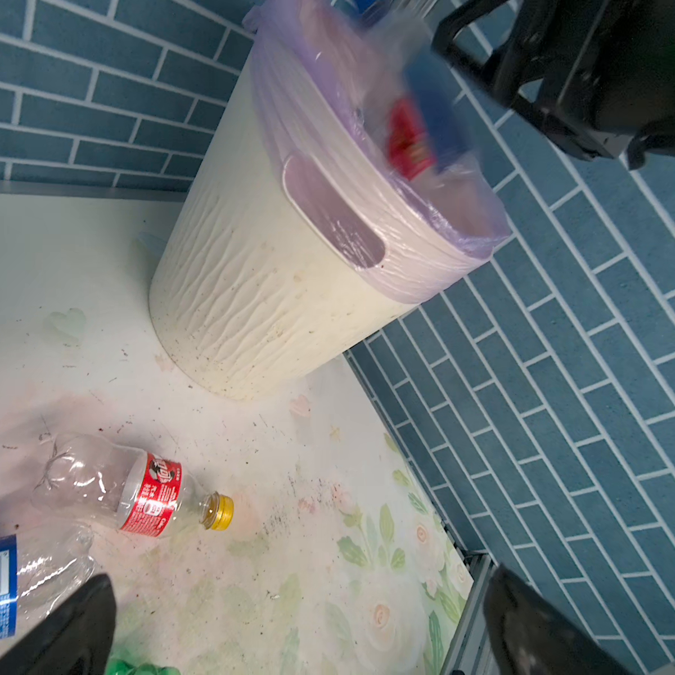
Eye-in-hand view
Which thirds line could the bottle at (108, 484) reach without crossing the centre of the frame: right or left?
left
In a vertically flipped version of this photo, is the bottle at (108, 484) on the right or left?
left
